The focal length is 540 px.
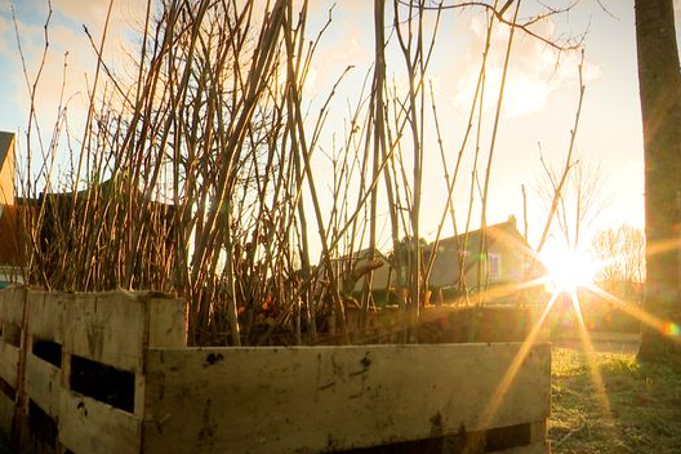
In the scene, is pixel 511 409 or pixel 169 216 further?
pixel 169 216

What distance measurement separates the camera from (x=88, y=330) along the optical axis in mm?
1241

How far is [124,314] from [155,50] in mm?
621

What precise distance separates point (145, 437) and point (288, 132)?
78 cm

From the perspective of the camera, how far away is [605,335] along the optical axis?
14.3m

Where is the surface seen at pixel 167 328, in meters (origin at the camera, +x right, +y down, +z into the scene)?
(-0.31, 0.18, 0.94)

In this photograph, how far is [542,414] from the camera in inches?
59.1

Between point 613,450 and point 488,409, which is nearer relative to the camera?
point 488,409

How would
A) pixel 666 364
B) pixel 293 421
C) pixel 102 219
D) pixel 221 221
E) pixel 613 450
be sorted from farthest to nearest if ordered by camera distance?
pixel 666 364
pixel 613 450
pixel 102 219
pixel 221 221
pixel 293 421

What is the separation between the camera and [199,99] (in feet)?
4.19

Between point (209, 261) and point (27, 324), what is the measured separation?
108 cm

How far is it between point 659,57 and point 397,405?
14.6 ft

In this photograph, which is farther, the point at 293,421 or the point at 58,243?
the point at 58,243

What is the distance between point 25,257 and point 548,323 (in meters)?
2.26

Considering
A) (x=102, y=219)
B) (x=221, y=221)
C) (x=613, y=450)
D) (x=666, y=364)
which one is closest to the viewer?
(x=221, y=221)

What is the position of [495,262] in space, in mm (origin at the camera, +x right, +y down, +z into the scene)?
(8155, 1860, 28378)

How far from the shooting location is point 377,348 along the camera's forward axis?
117 centimetres

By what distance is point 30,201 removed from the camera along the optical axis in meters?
2.40

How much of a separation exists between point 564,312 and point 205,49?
14848 mm

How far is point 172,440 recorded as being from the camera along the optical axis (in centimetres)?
90

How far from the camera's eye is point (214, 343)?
4.38 feet

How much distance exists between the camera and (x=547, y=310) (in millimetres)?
1514

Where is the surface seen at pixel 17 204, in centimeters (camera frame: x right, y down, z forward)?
(-151, -11, 246)
